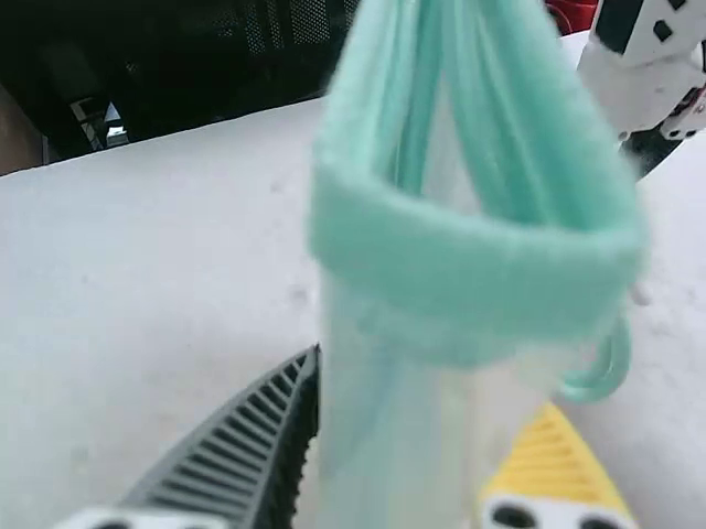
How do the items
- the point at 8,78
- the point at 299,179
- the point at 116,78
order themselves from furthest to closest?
1. the point at 8,78
2. the point at 116,78
3. the point at 299,179

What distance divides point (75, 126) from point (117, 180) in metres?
1.246

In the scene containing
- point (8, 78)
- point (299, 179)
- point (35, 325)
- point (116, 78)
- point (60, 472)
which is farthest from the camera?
point (8, 78)

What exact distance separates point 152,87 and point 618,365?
22.97 inches

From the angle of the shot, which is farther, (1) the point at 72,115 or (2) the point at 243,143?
(1) the point at 72,115

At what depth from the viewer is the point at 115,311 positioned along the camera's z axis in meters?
0.315

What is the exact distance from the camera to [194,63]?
0.591 meters

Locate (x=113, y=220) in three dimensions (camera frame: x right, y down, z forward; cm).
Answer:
(-18.0, -3.5, 37.7)

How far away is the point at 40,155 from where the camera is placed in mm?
1296

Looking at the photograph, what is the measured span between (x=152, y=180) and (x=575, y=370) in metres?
0.341

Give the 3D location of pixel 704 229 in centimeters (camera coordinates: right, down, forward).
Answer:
(22.9, -2.5, 32.5)

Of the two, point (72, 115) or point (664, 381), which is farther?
point (72, 115)

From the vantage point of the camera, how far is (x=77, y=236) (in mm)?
368

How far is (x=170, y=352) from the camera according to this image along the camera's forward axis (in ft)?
0.953

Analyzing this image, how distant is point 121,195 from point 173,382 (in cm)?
19.1

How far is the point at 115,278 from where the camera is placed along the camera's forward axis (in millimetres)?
335

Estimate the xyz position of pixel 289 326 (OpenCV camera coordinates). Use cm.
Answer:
(-3.7, 3.5, 29.6)

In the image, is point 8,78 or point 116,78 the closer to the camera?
point 116,78

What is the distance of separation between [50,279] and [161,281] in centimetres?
7.9

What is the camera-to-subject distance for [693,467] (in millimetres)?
225

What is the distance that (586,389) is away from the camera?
0.838 ft

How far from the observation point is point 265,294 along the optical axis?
0.316 metres

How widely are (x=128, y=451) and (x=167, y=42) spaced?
0.470 meters
